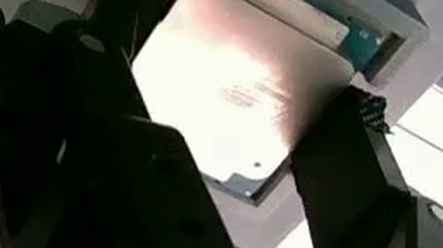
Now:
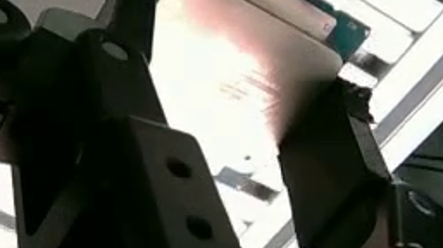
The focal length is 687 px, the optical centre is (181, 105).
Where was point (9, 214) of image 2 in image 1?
out of view
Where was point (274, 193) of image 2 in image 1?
out of view
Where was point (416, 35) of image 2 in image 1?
out of view
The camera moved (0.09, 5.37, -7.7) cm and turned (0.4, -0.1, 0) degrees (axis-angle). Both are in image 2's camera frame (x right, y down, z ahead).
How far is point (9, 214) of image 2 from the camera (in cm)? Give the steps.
In image 1: out of view, so can't triangulate
Depth ≈ 33.0 cm
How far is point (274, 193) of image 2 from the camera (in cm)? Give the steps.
In image 1: out of view, so can't triangulate
Depth ≈ 32.0 cm
